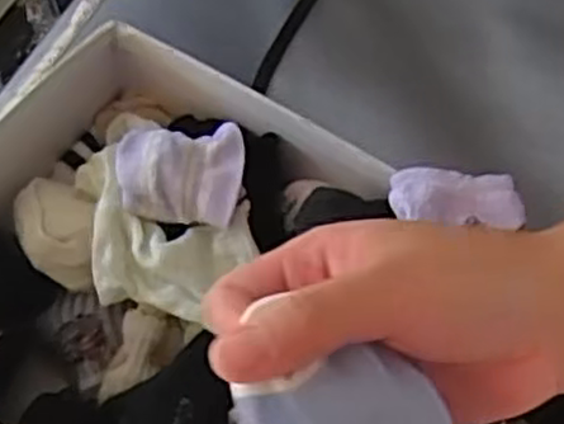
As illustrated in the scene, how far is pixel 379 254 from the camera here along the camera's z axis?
0.267 meters

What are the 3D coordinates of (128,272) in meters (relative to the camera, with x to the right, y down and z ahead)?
(-0.078, 0.031, 0.452)

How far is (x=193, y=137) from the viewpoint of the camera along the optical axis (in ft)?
1.602

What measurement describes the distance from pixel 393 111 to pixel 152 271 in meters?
0.242

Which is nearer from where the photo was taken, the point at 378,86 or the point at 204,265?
the point at 204,265

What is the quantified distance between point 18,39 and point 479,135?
2.605 ft

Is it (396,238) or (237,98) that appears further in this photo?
(237,98)

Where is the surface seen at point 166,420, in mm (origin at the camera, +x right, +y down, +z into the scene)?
(-57, 104, 441)

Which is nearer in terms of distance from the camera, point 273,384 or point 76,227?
point 273,384

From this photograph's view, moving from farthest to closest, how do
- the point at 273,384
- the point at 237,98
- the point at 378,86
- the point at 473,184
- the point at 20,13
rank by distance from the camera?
the point at 20,13, the point at 378,86, the point at 237,98, the point at 473,184, the point at 273,384

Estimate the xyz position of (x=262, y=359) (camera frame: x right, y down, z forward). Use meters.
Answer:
(-0.005, 0.041, 0.248)

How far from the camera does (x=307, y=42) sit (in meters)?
0.635

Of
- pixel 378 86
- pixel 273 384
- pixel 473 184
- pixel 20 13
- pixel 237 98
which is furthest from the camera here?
pixel 20 13

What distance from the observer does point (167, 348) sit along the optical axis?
1.571ft

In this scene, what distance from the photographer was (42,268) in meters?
0.467

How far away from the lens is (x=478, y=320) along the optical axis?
0.264 m

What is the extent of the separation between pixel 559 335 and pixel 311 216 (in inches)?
7.14

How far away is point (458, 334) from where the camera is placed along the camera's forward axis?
26.4 centimetres

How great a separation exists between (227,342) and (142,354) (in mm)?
229

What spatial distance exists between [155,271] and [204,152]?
65mm

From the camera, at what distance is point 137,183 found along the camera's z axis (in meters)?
0.446

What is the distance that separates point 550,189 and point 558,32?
0.130 m

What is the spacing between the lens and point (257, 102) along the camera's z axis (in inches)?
19.17
